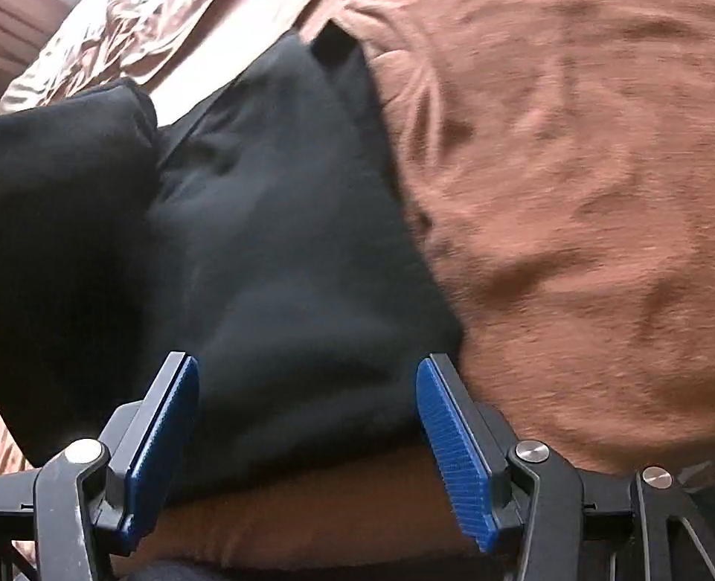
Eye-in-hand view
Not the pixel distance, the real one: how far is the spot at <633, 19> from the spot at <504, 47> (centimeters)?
Roughly 7.7 centimeters in a straight line.
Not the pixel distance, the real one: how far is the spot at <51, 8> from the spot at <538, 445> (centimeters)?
Roughly 206.9 centimeters in a straight line.
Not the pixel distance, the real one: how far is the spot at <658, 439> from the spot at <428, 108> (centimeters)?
Roughly 19.4 centimeters in a straight line.
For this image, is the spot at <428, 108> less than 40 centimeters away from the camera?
yes
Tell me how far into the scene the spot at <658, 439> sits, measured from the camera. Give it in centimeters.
Depth: 13.8 centimeters.
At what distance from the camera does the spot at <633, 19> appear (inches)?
Estimated at 7.3 inches.
